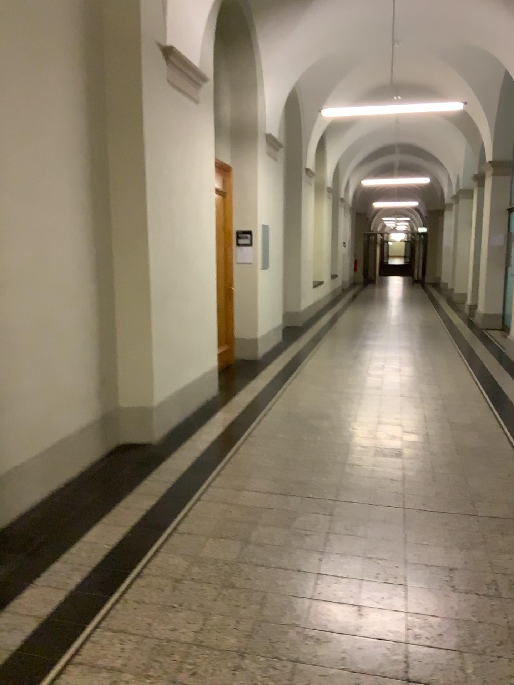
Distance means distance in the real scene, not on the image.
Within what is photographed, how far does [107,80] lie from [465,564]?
12.4ft

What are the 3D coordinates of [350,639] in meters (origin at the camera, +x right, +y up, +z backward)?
(0.37, -1.19, -2.23)

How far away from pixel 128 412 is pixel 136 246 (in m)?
1.27

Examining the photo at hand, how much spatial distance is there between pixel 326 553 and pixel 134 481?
4.79ft

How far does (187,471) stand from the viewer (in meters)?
3.89

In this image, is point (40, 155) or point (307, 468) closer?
point (40, 155)

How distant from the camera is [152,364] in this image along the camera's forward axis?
4.48 metres

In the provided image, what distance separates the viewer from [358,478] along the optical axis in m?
3.74

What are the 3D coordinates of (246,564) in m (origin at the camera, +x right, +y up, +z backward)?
(-0.05, -1.10, -2.75)

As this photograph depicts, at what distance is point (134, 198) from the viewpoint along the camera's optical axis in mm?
4188

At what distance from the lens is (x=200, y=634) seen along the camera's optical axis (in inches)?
89.1

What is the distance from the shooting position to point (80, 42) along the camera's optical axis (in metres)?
3.73

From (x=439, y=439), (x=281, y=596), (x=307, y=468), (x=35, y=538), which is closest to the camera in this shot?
(x=281, y=596)

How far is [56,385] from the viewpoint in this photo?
141 inches

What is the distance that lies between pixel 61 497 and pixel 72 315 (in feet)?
3.77

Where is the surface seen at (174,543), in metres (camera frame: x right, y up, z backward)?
(-0.42, -1.07, -2.94)

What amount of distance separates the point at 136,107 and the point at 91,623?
3.31m

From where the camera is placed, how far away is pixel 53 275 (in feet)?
11.5

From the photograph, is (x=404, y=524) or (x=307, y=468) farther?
(x=307, y=468)

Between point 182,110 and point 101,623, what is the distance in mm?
4010

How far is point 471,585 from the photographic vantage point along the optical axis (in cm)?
257

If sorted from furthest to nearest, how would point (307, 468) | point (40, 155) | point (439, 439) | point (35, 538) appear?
point (439, 439)
point (307, 468)
point (40, 155)
point (35, 538)
